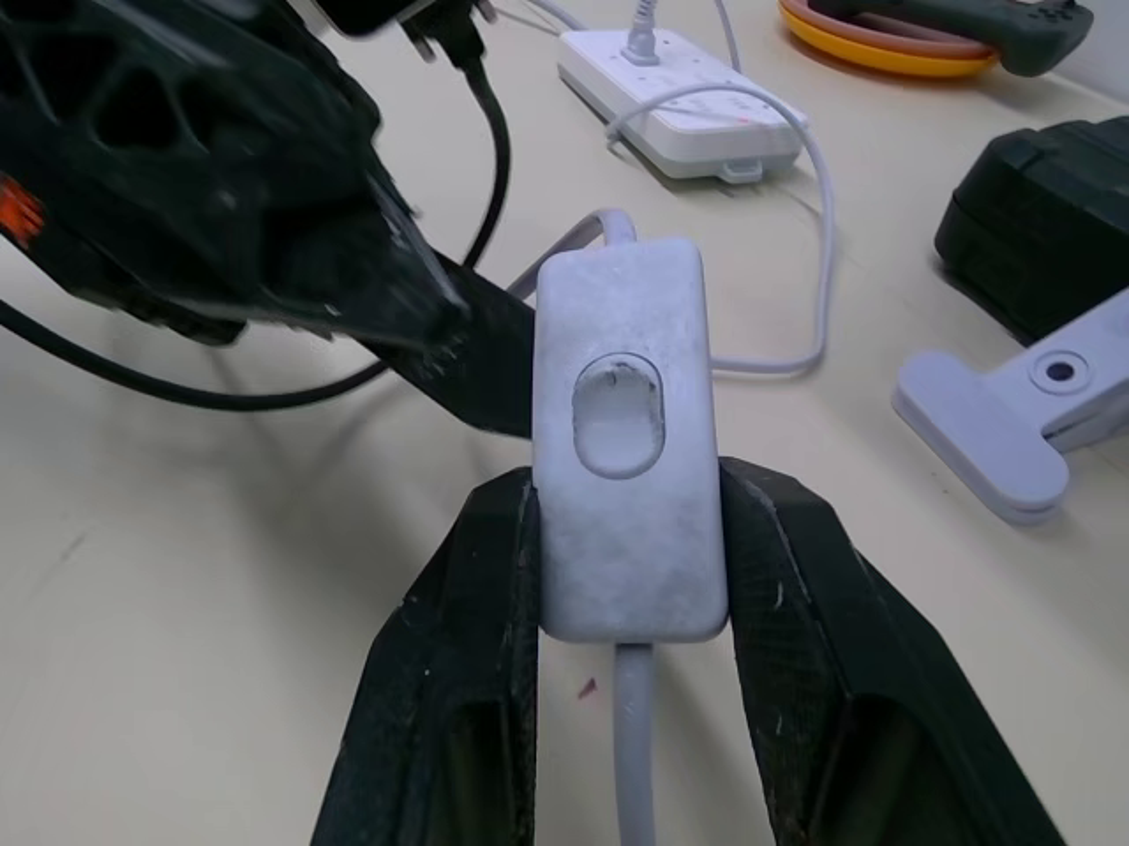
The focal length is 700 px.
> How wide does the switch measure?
12 millimetres
